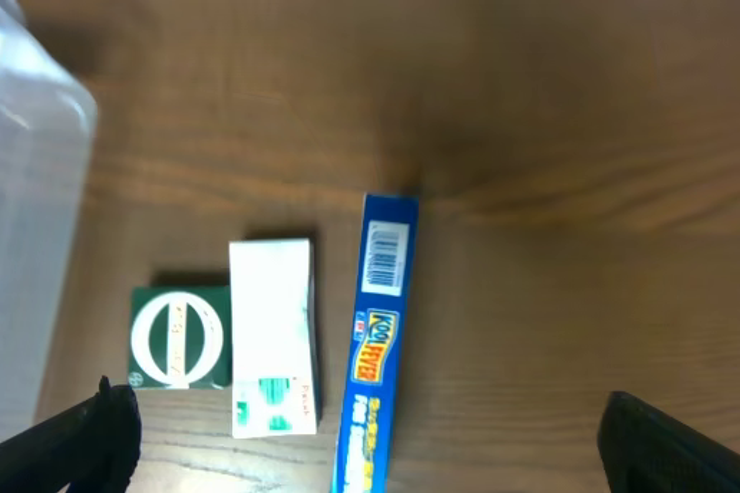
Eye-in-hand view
Left or right: which way does the dark green box at column 179, row 316 travel to reach the container at column 5, row 109 in this shot? Return JSON.
=> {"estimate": "left"}
To put the container at column 5, row 109 at the dark green box at column 179, row 316, which way in the frame must it move? Answer with up or down. Return JSON.
=> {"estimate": "down"}
